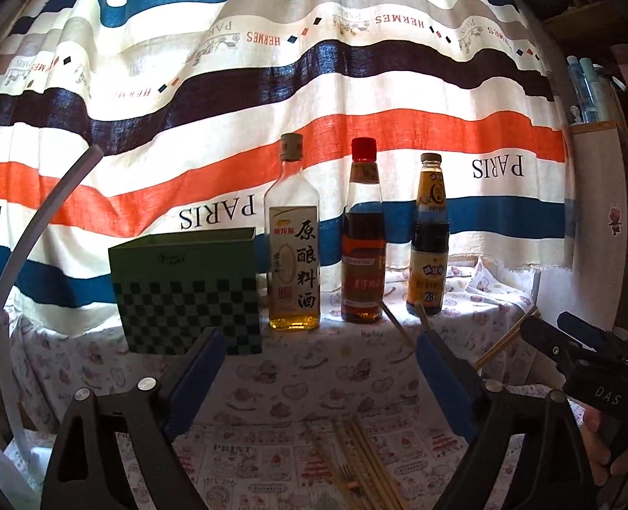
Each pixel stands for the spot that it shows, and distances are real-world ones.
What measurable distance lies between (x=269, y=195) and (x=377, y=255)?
160 mm

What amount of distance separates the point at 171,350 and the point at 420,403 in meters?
0.340

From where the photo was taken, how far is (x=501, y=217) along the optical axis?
33.9 centimetres

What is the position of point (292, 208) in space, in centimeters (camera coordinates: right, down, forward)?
(-2.6, -5.6, 30.7)

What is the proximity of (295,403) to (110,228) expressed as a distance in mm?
357

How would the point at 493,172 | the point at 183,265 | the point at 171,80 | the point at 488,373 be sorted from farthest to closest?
the point at 488,373, the point at 493,172, the point at 171,80, the point at 183,265

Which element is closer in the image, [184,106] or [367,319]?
[184,106]

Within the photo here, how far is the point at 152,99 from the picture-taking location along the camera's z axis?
28.3 centimetres

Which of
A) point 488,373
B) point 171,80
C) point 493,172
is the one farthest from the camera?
point 488,373

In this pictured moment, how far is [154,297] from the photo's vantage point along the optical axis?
241 millimetres

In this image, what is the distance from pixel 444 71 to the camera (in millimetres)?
321

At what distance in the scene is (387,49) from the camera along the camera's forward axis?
299 mm

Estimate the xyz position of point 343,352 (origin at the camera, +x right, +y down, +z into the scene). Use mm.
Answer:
(38, 128, 321)

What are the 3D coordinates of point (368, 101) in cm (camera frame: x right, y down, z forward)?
(8.3, -23.8, 34.5)

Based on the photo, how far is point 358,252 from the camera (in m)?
0.337

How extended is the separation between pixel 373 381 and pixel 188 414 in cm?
33.3

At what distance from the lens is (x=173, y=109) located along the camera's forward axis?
9.85 inches

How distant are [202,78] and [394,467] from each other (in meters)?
0.538

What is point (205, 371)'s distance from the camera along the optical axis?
84 millimetres

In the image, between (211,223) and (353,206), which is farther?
(211,223)

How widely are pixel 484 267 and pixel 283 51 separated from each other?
0.579m

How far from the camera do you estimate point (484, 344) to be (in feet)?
1.238

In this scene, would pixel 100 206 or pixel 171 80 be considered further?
pixel 171 80
